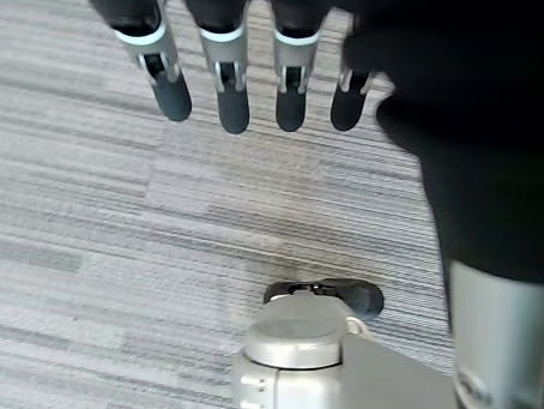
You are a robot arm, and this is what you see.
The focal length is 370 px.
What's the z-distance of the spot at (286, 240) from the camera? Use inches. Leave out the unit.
23.8
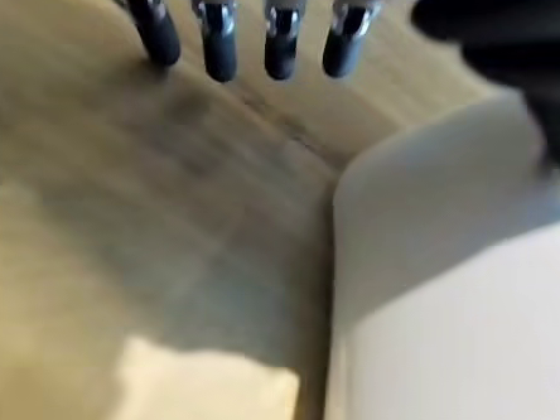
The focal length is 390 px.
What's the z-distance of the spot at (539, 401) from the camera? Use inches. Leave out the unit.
3.6
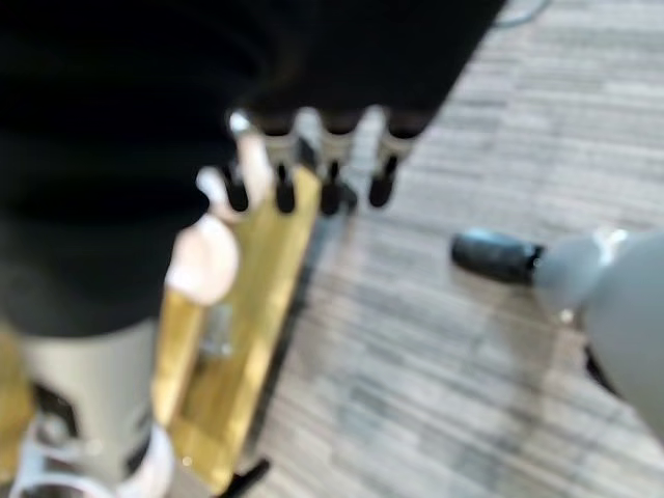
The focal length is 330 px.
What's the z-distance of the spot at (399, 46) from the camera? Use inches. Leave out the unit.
2.7
